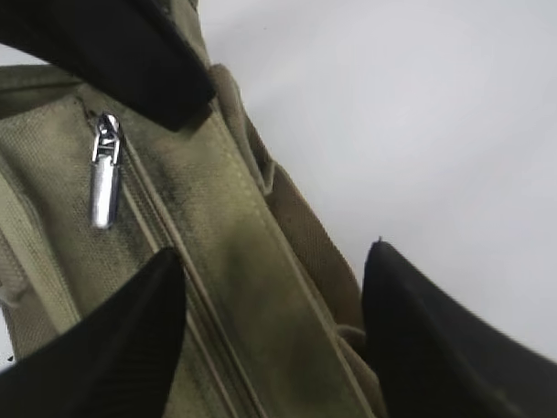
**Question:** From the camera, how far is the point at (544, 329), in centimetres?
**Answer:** 28.3

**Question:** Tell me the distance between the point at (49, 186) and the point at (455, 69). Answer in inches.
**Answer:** 11.2

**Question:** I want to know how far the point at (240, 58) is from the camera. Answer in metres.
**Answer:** 0.316

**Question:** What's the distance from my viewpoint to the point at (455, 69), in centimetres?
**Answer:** 32.1

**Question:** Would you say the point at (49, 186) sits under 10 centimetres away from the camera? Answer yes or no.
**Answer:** no

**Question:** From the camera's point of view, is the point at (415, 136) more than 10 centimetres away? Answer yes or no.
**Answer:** yes

